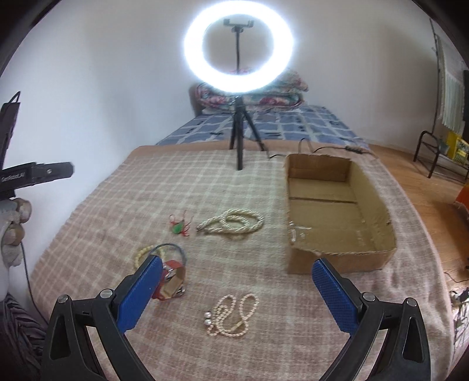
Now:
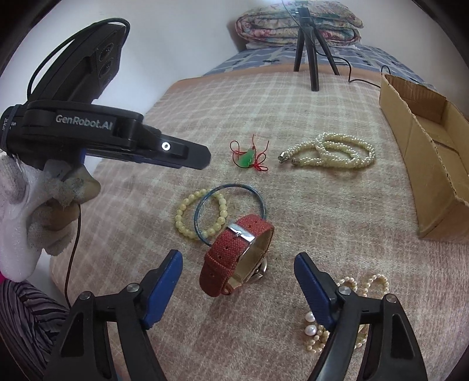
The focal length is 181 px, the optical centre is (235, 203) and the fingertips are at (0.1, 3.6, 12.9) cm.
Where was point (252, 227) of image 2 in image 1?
[172, 265]
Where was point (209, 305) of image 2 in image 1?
[153, 310]
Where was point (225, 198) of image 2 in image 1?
[164, 251]
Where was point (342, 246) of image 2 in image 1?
[226, 278]
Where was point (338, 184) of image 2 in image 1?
[231, 243]
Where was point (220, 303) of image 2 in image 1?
[159, 308]
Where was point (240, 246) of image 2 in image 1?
[165, 272]
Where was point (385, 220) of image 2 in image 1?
[258, 264]
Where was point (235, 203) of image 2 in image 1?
[169, 255]
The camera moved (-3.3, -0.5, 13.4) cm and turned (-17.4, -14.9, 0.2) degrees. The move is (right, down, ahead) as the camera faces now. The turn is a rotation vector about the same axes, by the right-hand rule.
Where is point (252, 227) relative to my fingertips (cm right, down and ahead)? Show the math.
In image 1: (172, 265)
Lens distortion: too large to triangulate
Depth by eye: about 11.2 cm
Right of the camera = (x - centre x) * depth / focal length = (252 - 235) * 11.2 / 181 = 1.1 cm
Down from the camera = (y - centre y) * depth / focal length = (227 - 203) * 11.2 / 181 = 1.5 cm
Offset = (right, down, depth) - fingertips = (1.1, 1.5, 11.2) - (0.1, 3.6, 12.9) = (1.0, -2.1, -1.7) cm
Between the fingers? no
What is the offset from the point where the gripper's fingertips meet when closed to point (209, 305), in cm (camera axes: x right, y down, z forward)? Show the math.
In image 1: (153, 310)
Lens distortion: too large to triangulate
Depth by eye: about 13.3 cm
Right of the camera: about -2.2 cm
Down from the camera: about 8.5 cm
Offset = (right, down, depth) - fingertips = (-2.2, 8.5, 13.3) - (0.1, 3.6, 12.9) = (-2.3, 4.9, 0.4) cm
Between the fingers? no
